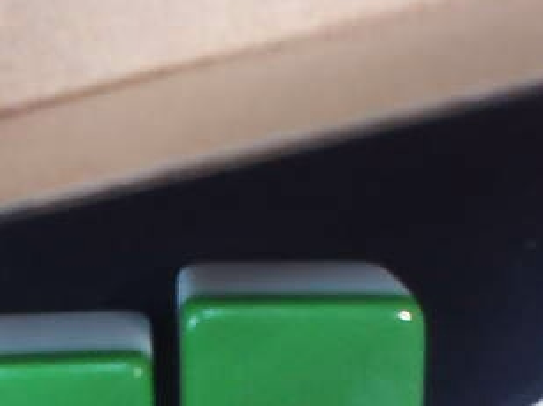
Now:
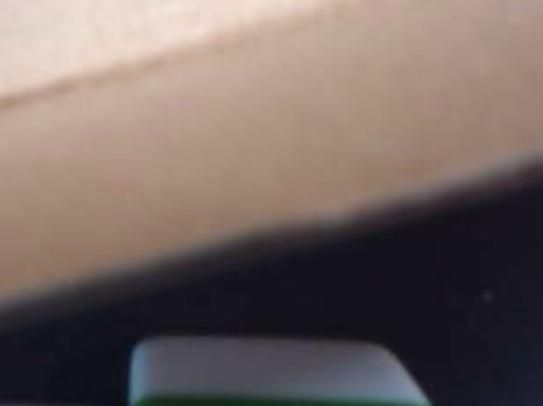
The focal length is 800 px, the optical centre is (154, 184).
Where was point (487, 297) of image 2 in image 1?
[528, 246]
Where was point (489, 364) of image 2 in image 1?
[527, 302]
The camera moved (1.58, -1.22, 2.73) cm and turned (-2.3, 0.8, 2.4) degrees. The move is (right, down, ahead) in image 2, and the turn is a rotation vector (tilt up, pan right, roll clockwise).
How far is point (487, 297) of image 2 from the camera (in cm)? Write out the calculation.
Match in image 1: (528, 246)
Lens distortion: small
With the camera's turn undone = (528, 246) rotated by (2.3, -0.8, -2.4) degrees = (515, 198)
Shift in y = 198 − 297 = -99 px
Pixels from centre = 198 − 184 = 14 px
Depth = (focal length × move down − pixels from centre × move ahead) / shift = (800 × (-1.22) − 14 × 2.73) / (-99) = (-976 − 38.22) / (-99) = -1014.22 / (-99) = 10.2 cm
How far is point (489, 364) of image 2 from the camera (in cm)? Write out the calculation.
Match in image 1: (527, 302)
Lens distortion: small
With the camera's turn undone = (527, 302) rotated by (2.3, -0.8, -2.4) degrees = (516, 253)
Shift in y = 253 − 364 = -111 px
Pixels from centre = 253 − 184 = 69 px
Depth = (focal length × move down − pixels from centre × move ahead) / shift = (800 × (-1.22) − 69 × 2.73) / (-111) = (-976 − 188.37) / (-111) = -1164.37 / (-111) = 10.5 cm
